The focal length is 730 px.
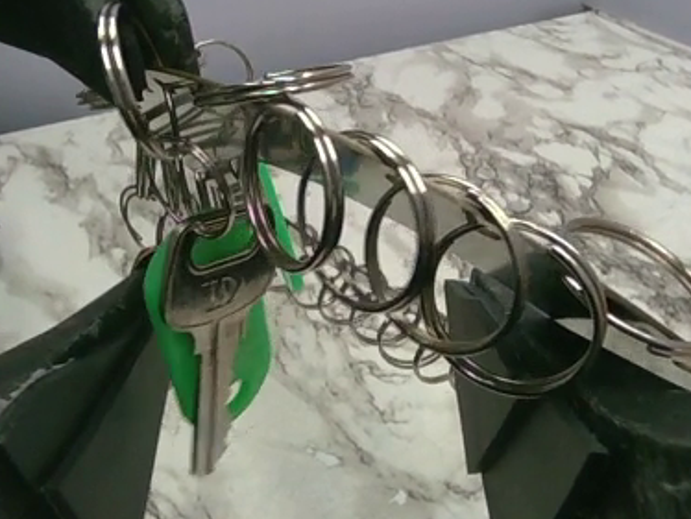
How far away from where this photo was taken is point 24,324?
45.6cm

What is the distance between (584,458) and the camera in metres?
0.074

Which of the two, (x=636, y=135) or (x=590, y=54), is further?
(x=590, y=54)

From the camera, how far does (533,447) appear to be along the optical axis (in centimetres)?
9.6

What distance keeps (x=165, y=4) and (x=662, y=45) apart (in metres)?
0.803

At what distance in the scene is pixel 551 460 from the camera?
0.285 feet

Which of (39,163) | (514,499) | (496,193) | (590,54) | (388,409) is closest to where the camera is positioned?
(514,499)

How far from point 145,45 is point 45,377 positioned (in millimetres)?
49

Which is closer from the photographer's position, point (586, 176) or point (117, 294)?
point (117, 294)

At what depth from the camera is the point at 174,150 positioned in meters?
0.109

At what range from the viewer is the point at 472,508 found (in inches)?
13.82

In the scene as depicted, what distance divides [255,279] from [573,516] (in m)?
0.064

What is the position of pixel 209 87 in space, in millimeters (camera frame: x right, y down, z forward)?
(-21, -26, 108)

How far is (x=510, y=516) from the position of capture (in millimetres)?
110

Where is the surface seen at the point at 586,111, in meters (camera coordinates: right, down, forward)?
(0.223, -0.137, 0.662)

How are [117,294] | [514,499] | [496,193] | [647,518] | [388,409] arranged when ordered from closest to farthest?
[647,518] < [514,499] < [117,294] < [388,409] < [496,193]

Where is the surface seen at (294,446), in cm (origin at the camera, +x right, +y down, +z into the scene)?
(-2.6, 9.5, 38.1)

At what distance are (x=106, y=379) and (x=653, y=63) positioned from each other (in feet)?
2.491

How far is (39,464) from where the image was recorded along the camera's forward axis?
0.089 metres

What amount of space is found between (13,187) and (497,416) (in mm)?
559

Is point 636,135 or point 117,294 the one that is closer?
point 117,294

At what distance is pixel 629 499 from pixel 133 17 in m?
0.088

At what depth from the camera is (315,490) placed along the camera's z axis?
36.1 centimetres
